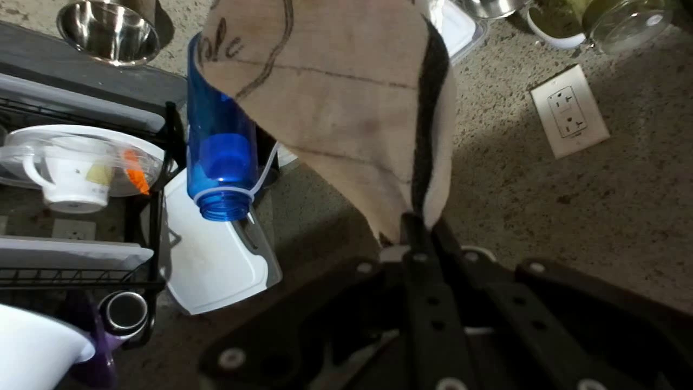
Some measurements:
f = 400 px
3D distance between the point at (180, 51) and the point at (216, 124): 15.7 centimeters
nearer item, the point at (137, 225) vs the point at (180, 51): The point at (180, 51)
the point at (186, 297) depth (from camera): 75.7 centimeters
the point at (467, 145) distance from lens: 64.2 centimeters
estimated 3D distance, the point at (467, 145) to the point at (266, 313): 59.2 centimeters
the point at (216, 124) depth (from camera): 54.6 centimeters
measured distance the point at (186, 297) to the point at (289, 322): 74.2 centimeters
